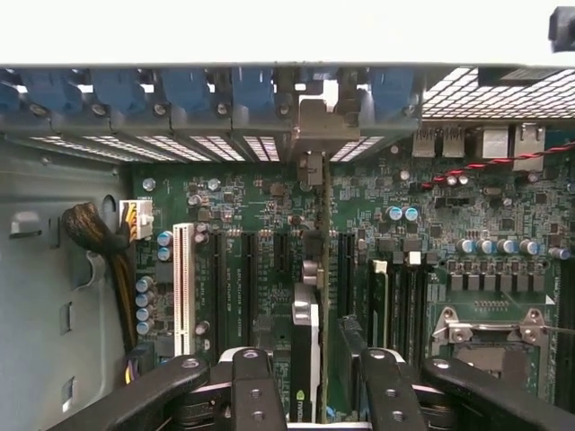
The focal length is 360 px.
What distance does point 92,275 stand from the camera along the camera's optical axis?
0.629ft

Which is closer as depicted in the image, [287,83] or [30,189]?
[287,83]

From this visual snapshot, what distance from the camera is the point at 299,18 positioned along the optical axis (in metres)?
0.07

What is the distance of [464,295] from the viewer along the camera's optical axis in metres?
0.23

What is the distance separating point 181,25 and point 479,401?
113 millimetres

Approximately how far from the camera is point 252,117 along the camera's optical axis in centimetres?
11.4

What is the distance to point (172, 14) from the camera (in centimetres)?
7.4

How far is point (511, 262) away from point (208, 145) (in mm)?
201

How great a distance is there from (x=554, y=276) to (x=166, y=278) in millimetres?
249

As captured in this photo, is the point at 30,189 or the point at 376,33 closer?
the point at 376,33

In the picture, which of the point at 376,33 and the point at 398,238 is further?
the point at 398,238

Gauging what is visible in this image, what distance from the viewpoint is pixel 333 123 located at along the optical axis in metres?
0.12

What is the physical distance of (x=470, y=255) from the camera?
225 mm

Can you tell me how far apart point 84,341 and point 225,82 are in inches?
6.26

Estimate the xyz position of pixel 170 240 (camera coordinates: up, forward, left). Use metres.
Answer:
(-0.013, 0.222, 0.073)

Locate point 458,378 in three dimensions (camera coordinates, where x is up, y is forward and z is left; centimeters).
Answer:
(-4.3, 9.5, -4.7)

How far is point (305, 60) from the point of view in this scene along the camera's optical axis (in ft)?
0.24
